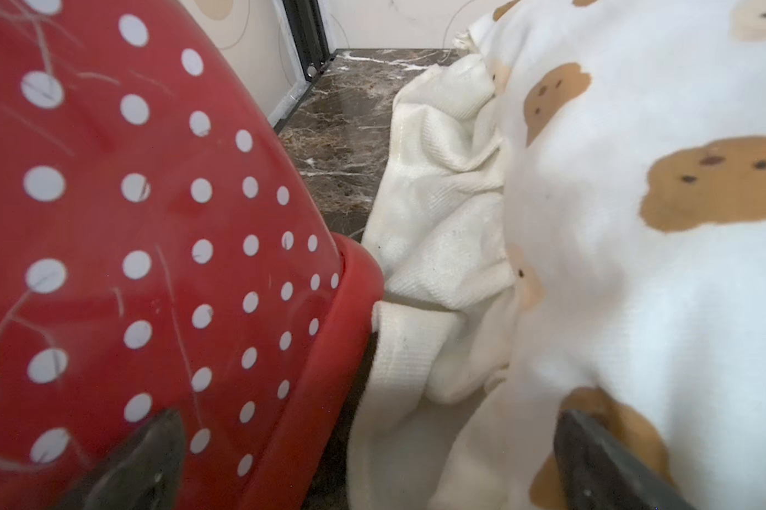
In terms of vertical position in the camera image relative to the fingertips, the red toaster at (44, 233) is further up.
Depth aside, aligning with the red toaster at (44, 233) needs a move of 0.064 meters left and 0.053 meters up.
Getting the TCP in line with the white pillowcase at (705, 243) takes 0.086 meters right and 0.040 meters up.
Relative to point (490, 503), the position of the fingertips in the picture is higher.
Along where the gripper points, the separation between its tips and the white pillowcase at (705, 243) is 0.020 meters.
